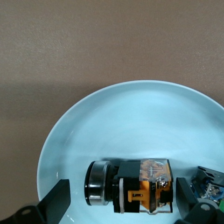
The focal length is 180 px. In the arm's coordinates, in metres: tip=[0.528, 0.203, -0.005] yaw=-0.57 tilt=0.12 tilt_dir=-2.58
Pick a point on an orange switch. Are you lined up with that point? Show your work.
Orange switch: pixel (131, 187)
Where the gripper would land: (124, 182)
Error right in the image ≈ 0.010 m
Error up in the image ≈ 0.015 m (measured parallel to the ground, though from here the point appears below the landing spot)
Image right, in the arm's axes = (cos(yaw), sin(yaw)) = (cos(-0.57), sin(-0.57)) = (0.842, -0.540)
Image up, in the arm's axes = (-sin(yaw), cos(yaw)) = (0.540, 0.842)
Move = error right * image right + error up * image up = 0.010 * (0.842, -0.540) + 0.015 * (0.540, 0.842) = (0.017, 0.007) m
Goal = tip + move = (0.528, 0.203) + (0.017, 0.007) = (0.545, 0.210) m
Distance to move = sqrt(0.017^2 + 0.007^2) = 0.018 m
Lined up (within 0.02 m)? 0.018 < 0.02, so yes
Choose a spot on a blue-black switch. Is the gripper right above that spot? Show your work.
Blue-black switch: pixel (218, 193)
Where the gripper would land: (124, 182)
Error right in the image ≈ 0.076 m
Error up in the image ≈ 0.005 m (measured parallel to the ground, though from here the point appears below the landing spot)
Image right, in the arm's axes = (cos(yaw), sin(yaw)) = (cos(-0.57), sin(-0.57)) = (0.842, -0.540)
Image up, in the arm's axes = (-sin(yaw), cos(yaw)) = (0.540, 0.842)
Move = error right * image right + error up * image up = 0.076 * (0.842, -0.540) + 0.005 * (0.540, 0.842) = (0.067, -0.037) m
Goal = tip + move = (0.528, 0.203) + (0.067, -0.037) = (0.595, 0.166) m
Distance to move = sqrt(0.067^2 + (-0.037)^2) = 0.077 m
Lined up (within 0.02 m)? 0.077 >= 0.02, so no
